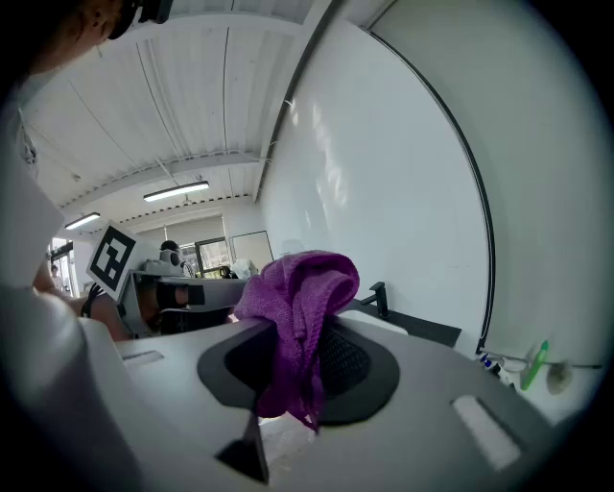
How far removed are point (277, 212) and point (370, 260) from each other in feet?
6.84

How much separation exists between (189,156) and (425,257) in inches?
122.68

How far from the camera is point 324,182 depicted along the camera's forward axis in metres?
1.11

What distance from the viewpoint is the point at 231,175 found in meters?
2.84

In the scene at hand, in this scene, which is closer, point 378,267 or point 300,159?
point 378,267

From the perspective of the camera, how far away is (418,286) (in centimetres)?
58.2

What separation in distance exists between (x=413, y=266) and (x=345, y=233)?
51.5cm

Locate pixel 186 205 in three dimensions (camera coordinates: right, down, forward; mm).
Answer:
(-3601, -1159, 3529)

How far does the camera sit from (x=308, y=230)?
1576 millimetres

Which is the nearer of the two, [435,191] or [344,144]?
[435,191]

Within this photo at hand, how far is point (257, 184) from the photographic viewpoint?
10.396ft

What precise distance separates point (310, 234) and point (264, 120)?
172.8cm

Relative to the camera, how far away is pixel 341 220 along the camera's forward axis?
1.04 meters

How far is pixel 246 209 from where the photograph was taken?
4260 millimetres

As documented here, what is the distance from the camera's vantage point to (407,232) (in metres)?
0.60

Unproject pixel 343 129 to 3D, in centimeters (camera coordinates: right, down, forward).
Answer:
(23.8, -73.9, 77.7)

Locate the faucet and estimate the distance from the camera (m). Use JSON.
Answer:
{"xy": [382, 297], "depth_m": 0.725}

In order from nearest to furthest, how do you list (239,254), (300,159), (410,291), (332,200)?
(410,291)
(332,200)
(300,159)
(239,254)
